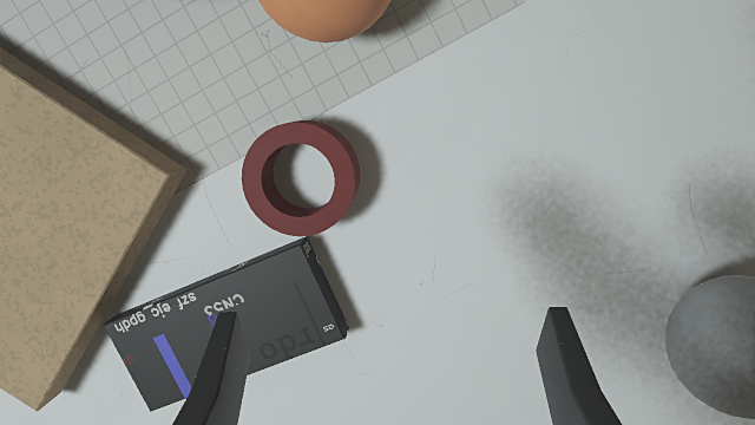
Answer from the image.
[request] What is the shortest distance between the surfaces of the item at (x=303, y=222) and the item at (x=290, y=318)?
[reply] 4 millimetres
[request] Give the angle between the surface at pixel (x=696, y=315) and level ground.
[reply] 76 degrees
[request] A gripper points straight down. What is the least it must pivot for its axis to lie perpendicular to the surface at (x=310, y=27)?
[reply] 62 degrees
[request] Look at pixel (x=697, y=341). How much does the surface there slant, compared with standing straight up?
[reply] 27 degrees
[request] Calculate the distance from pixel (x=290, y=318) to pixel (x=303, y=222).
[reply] 47 millimetres
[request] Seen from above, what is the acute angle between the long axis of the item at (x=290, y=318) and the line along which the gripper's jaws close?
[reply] 22 degrees
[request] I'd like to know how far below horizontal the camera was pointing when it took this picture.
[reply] 77 degrees
